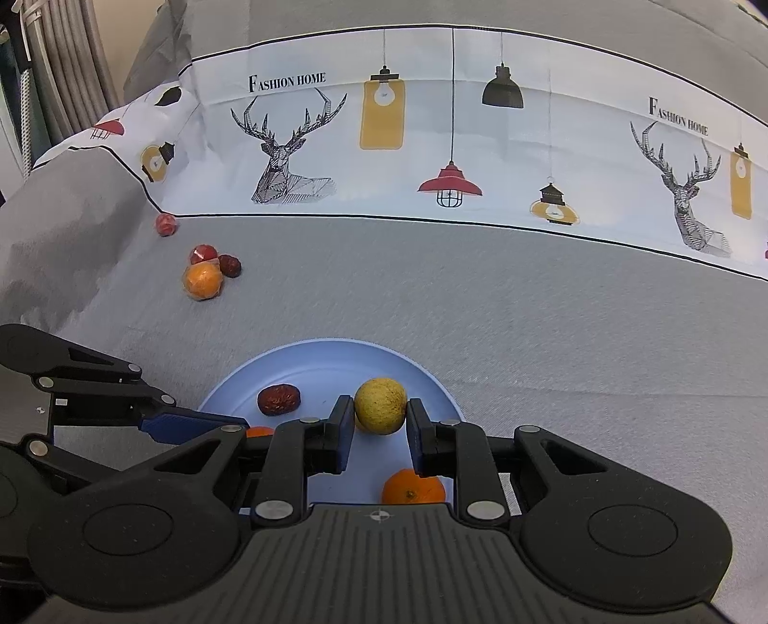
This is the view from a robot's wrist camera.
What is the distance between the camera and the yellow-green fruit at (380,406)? 14.6 cm, roughly.
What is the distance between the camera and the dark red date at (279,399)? 25.1 cm, roughly.
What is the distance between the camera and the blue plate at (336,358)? 27.4 cm, roughly.
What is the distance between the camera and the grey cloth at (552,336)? 29.1 cm, roughly.
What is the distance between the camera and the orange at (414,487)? 19.2 cm, roughly.
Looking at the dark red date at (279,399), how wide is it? Best guess: 2.3 cm.
